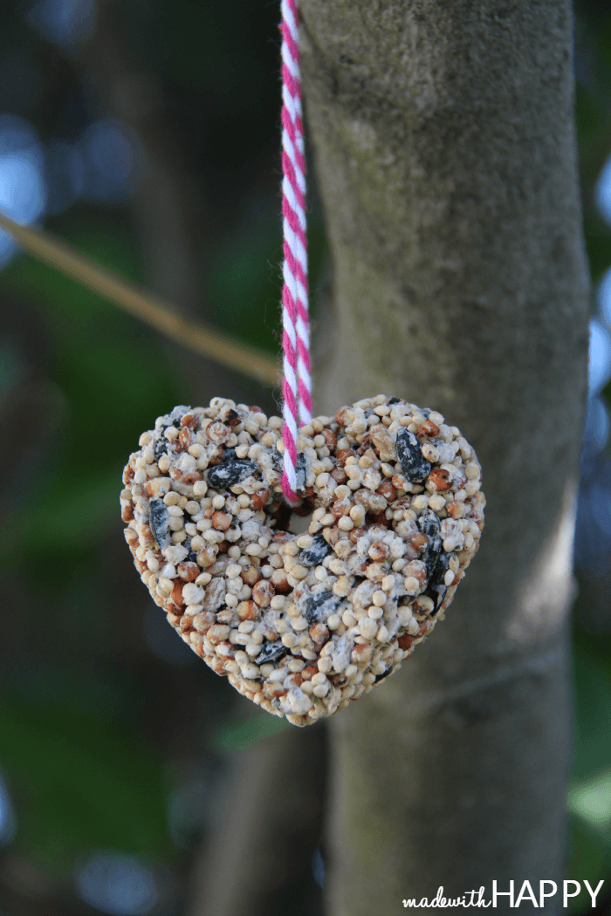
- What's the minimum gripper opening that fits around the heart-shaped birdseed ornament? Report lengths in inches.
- 2.6 inches
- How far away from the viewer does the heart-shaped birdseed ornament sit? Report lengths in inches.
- 7.7 inches
